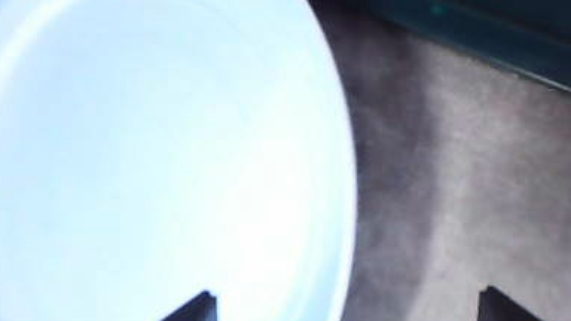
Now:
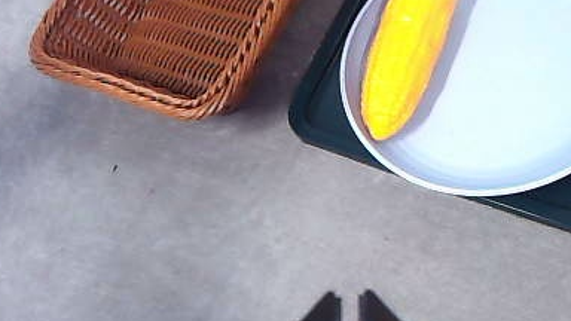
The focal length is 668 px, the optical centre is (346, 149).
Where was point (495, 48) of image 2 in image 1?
out of view
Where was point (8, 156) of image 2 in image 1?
out of view
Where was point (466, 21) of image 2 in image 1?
out of view
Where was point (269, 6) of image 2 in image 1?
out of view
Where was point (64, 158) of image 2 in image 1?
out of view
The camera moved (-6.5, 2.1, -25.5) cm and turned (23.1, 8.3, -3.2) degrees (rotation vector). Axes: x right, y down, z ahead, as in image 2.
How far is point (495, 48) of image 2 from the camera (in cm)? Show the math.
Match in image 1: out of view, so can't triangulate
Depth by eye: about 46.2 cm
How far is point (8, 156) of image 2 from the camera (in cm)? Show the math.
Match in image 1: out of view, so can't triangulate
Depth by eye: about 56.3 cm
